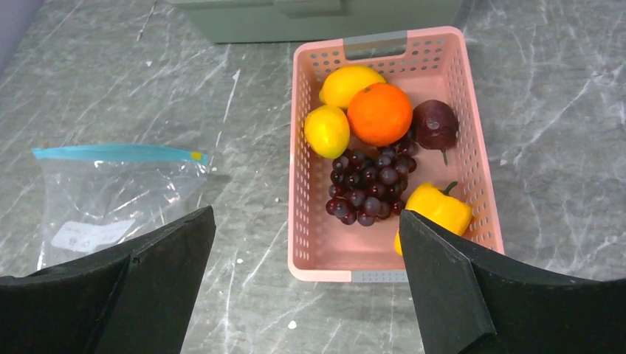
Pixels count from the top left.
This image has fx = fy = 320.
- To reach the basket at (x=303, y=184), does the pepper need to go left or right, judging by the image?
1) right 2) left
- 2
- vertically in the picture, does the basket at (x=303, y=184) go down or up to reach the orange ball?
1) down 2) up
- 2
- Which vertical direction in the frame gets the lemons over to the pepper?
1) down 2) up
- 1
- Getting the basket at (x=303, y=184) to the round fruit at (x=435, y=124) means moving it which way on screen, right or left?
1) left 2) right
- 2
